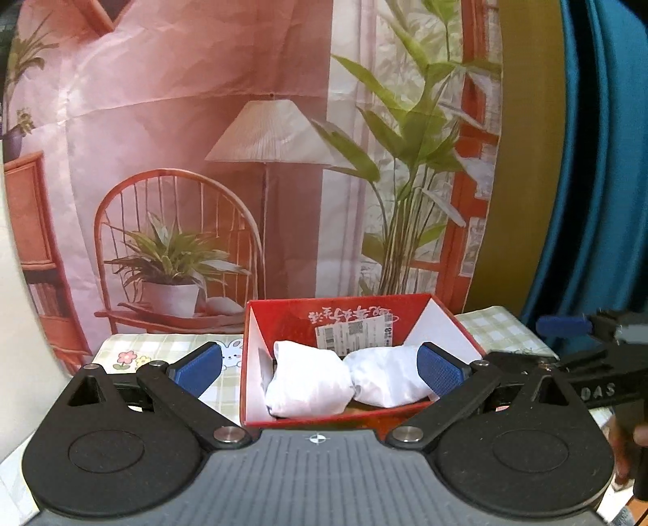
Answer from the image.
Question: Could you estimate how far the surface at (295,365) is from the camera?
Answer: Around 373 millimeters.

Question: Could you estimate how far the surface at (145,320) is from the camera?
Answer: Around 651 millimeters.

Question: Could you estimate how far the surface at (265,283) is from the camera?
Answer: Around 634 millimeters.

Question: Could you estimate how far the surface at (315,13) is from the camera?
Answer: Around 402 millimeters.

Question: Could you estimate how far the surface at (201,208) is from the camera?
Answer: Around 552 millimeters.

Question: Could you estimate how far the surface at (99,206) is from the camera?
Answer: Around 519 millimeters.

